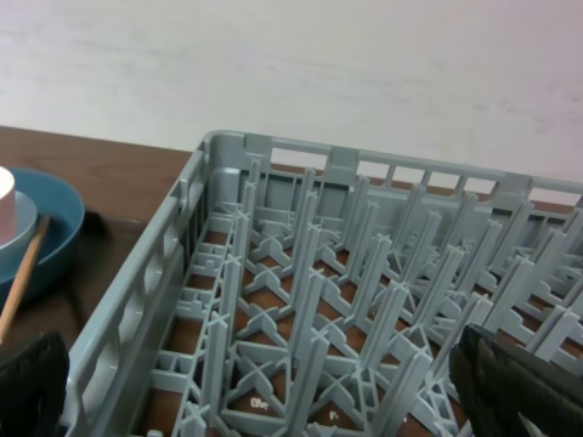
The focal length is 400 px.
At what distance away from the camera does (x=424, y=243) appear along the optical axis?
361 mm

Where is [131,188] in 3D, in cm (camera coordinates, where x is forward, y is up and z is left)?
(48.2, 3.8, 20.2)

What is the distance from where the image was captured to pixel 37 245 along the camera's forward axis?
0.281m

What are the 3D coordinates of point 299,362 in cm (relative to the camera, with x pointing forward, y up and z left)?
(28.0, -10.2, -0.5)

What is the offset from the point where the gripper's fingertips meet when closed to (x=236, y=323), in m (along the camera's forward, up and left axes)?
(0.212, -0.048, 0.034)

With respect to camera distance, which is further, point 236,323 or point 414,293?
point 414,293

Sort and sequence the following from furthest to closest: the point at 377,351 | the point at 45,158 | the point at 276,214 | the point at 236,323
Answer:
the point at 45,158 → the point at 276,214 → the point at 236,323 → the point at 377,351

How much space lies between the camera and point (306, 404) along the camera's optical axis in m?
0.229

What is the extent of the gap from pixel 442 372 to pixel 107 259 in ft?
0.971

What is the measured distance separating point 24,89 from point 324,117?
0.453 metres

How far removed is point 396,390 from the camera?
0.734 feet

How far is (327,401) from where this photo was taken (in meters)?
0.260

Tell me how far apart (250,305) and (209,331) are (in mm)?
108

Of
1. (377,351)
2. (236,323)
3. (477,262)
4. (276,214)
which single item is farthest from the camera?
(276,214)

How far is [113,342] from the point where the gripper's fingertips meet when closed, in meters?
0.128

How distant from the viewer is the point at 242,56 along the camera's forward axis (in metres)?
0.538

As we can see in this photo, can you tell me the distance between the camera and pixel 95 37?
20.49 inches

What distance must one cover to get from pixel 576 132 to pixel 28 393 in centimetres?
71.1

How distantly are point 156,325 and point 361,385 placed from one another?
0.144 metres

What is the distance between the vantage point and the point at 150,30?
519 mm

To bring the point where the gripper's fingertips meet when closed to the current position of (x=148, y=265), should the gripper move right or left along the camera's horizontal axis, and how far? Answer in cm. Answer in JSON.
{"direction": "left", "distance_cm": 8.3}

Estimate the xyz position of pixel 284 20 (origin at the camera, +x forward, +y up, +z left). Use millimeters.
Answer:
(517, 261, 10)

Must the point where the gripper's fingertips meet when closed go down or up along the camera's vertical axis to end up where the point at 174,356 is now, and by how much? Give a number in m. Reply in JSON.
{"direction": "down", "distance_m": 0.060}

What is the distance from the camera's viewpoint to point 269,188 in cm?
44.8

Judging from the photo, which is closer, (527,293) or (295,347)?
(295,347)

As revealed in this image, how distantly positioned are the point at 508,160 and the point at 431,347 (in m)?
0.403

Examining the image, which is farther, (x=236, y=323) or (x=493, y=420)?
(x=236, y=323)
